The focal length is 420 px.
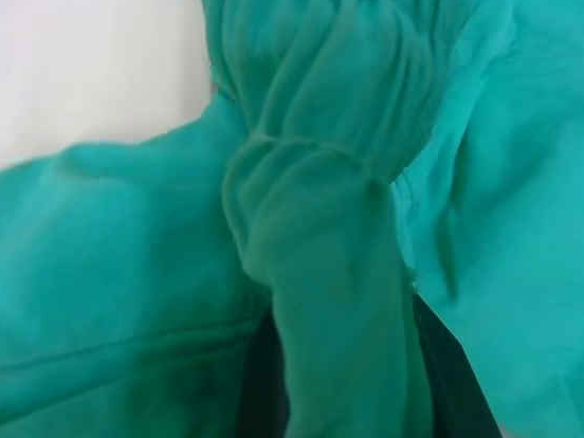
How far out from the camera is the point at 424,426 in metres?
0.061

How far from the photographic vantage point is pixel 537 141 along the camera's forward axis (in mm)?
113

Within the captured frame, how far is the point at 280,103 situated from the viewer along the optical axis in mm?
78

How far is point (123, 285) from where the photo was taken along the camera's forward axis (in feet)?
0.277

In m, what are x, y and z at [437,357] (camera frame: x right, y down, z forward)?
(0.023, 0.022, 0.065)

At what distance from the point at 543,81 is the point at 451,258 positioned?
5.8 cm

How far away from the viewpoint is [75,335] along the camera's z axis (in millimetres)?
83

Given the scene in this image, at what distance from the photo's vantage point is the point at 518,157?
112mm

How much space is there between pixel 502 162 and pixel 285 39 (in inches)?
2.71

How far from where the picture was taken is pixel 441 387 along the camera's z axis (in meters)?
0.061

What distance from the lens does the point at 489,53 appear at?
0.114m

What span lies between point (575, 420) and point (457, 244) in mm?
64

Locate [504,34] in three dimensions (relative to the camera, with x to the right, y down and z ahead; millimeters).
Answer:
(60, -53, 116)

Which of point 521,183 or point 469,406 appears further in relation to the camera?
point 521,183

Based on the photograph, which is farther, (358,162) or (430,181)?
(430,181)

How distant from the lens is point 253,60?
3.31 inches

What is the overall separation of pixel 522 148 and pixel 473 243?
0.031m

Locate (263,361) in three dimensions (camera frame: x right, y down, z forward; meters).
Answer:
(-0.004, 0.022, 0.063)

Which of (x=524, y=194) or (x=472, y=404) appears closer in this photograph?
(x=472, y=404)

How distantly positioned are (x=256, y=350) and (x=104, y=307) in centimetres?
3.7

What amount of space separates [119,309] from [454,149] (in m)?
0.090
